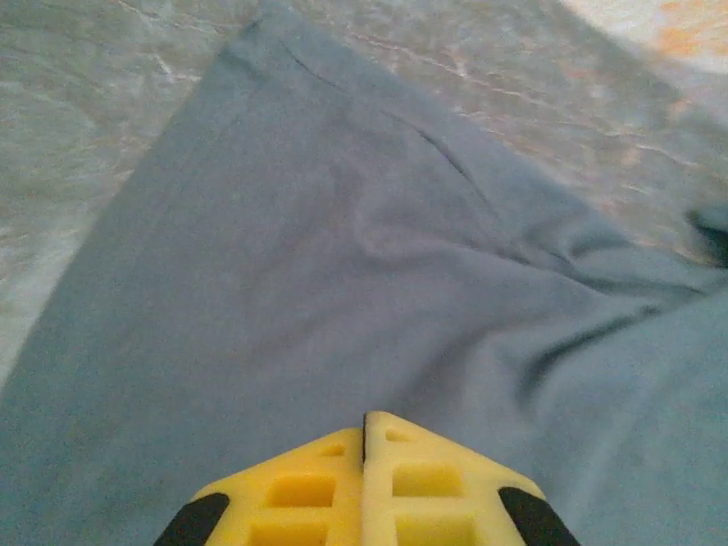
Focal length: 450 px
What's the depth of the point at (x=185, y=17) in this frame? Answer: Its depth is about 20.8 centimeters.
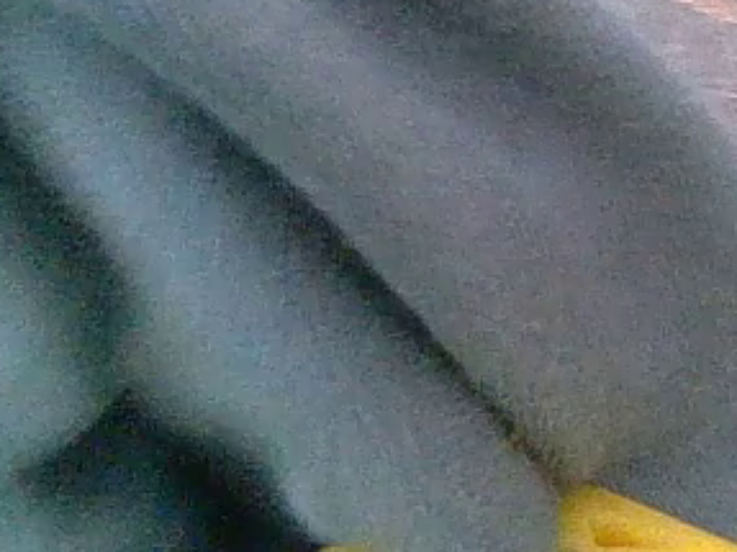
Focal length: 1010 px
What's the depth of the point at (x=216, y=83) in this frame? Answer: Its depth is about 8.0 centimeters.
